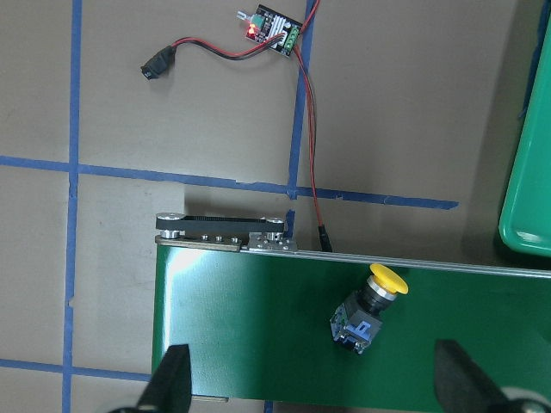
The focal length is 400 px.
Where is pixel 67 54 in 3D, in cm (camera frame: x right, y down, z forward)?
(-22.0, -16.1, 41.6)

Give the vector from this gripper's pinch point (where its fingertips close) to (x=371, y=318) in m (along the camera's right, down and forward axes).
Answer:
(0.069, 0.038, 0.185)

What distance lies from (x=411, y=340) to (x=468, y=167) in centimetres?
19.7

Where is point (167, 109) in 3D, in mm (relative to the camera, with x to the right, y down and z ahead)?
(-117, -105, 425)

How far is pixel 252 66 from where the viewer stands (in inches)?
16.50

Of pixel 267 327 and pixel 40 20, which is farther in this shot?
pixel 40 20

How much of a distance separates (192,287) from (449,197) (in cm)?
29.1

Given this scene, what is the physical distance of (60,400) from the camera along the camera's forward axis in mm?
472

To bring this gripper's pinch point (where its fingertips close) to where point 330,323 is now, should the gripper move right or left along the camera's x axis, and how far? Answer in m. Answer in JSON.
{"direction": "right", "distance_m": 0.037}

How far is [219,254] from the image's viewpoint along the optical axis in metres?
0.372

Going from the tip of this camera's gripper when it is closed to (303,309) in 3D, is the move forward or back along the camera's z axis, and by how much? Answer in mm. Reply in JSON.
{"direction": "forward", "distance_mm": 218}

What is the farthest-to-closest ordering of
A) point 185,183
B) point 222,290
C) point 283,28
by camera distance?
point 185,183
point 283,28
point 222,290

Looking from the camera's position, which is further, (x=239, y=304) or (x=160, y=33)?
(x=160, y=33)

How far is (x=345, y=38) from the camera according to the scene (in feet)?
1.363

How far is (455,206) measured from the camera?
442 mm

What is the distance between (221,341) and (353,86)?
0.292m

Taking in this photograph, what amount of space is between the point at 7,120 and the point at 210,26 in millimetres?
239

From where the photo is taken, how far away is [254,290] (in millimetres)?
376

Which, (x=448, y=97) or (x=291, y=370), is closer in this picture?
(x=291, y=370)

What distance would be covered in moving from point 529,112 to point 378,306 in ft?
0.845

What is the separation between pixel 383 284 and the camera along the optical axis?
344 mm

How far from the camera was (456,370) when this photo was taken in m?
0.125

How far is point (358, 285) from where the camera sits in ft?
1.230

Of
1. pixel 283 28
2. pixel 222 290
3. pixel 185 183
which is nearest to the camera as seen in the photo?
pixel 222 290

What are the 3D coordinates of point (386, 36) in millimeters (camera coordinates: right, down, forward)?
(113, -179, 416)

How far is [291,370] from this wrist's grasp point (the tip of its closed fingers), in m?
0.247

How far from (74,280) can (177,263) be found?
16.1cm
